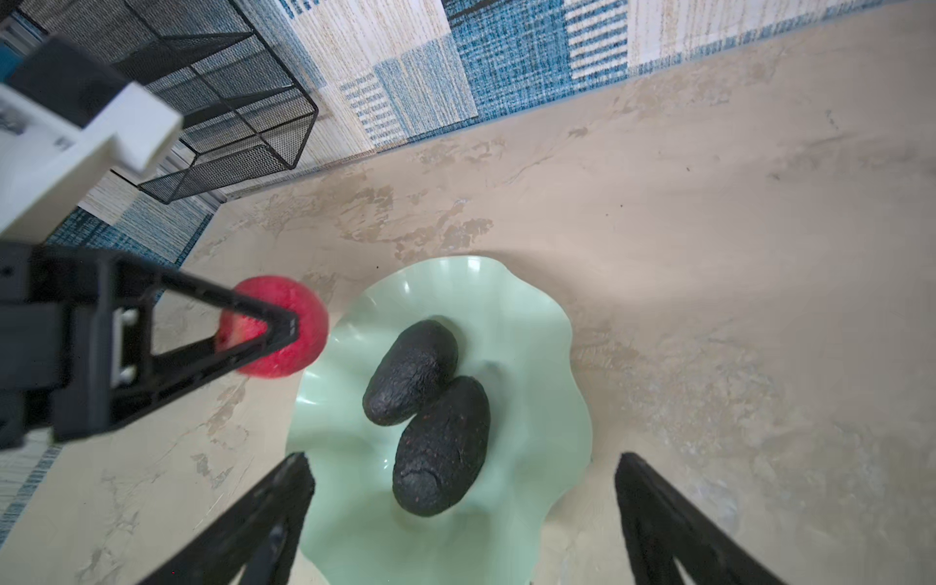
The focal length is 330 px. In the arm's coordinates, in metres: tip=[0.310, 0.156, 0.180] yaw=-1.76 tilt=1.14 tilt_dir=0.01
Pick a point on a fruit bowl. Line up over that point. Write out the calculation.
Fruit bowl: at (365, 541)
Where the gripper would land: (538, 507)
Error right in the picture ~ -0.118 m
Error up in the picture ~ -0.012 m
Picture right, in the arm's axes = (cos(yaw), sin(yaw)) = (cos(-1.76), sin(-1.76)) = (-0.188, -0.982)
Picture up, in the arm's axes = (-sin(yaw), cos(yaw)) = (0.982, -0.188)
Move = error right * picture right + error up * picture up = -0.118 * (-0.188, -0.982) + (-0.012) * (0.982, -0.188) = (0.010, 0.118) m
New position = tip + move = (0.310, 0.156) + (0.010, 0.118) = (0.320, 0.274) m
Distance to move = sqrt(0.010**2 + 0.118**2) = 0.118 m
Lined up before the move (within 0.02 m)? 0.118 >= 0.02, so no
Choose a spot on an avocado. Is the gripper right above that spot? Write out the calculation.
Avocado: at (443, 441)
Where the gripper would land: (538, 507)
Error right in the picture ~ -0.056 m
Error up in the picture ~ 0.036 m
Picture right, in the arm's axes = (cos(yaw), sin(yaw)) = (cos(-1.76), sin(-1.76)) = (-0.188, -0.982)
Picture up, in the arm's axes = (-sin(yaw), cos(yaw)) = (0.982, -0.188)
Move = error right * picture right + error up * picture up = -0.056 * (-0.188, -0.982) + 0.036 * (0.982, -0.188) = (0.046, 0.048) m
New position = tip + move = (0.310, 0.156) + (0.046, 0.048) = (0.356, 0.204) m
Distance to move = sqrt(0.046**2 + 0.048**2) = 0.066 m
Lined up (within 0.02 m)? 0.066 >= 0.02, so no
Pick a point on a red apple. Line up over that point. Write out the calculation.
Red apple: at (281, 291)
Where the gripper would land: (538, 507)
Error right in the picture ~ -0.113 m
Error up in the picture ~ 0.096 m
Picture right, in the arm's axes = (cos(yaw), sin(yaw)) = (cos(-1.76), sin(-1.76)) = (-0.188, -0.982)
Picture up, in the arm's axes = (-sin(yaw), cos(yaw)) = (0.982, -0.188)
Move = error right * picture right + error up * picture up = -0.113 * (-0.188, -0.982) + 0.096 * (0.982, -0.188) = (0.116, 0.093) m
New position = tip + move = (0.310, 0.156) + (0.116, 0.093) = (0.426, 0.249) m
Distance to move = sqrt(0.116**2 + 0.093**2) = 0.149 m
Lined up before the move (within 0.02 m)? 0.149 >= 0.02, so no
